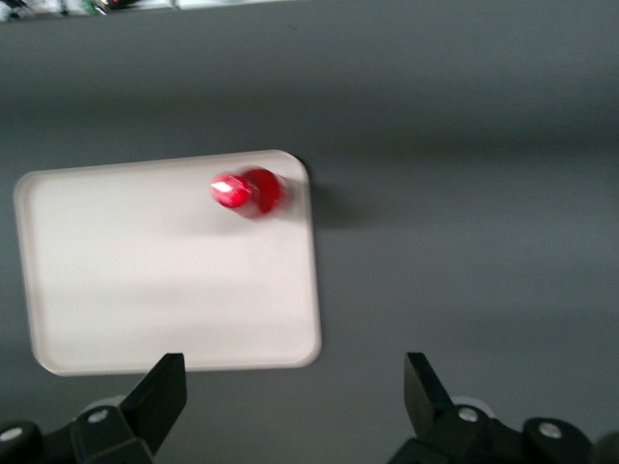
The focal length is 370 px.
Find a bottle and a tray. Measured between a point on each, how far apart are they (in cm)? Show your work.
Bottle: at (250, 191), depth ≈ 32.6 cm
Tray: at (146, 281), depth ≈ 47.9 cm
Difference in the image plane ≈ 18.9 cm
Depth difference = 47.9 − 32.6 = 15.3 cm
Straight-line distance = √(difference in the image plane² + depth difference²) = √(18.9² + 15.3²) = 24.3 cm
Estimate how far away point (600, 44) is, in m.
0.434
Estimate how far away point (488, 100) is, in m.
0.444
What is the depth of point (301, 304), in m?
0.470
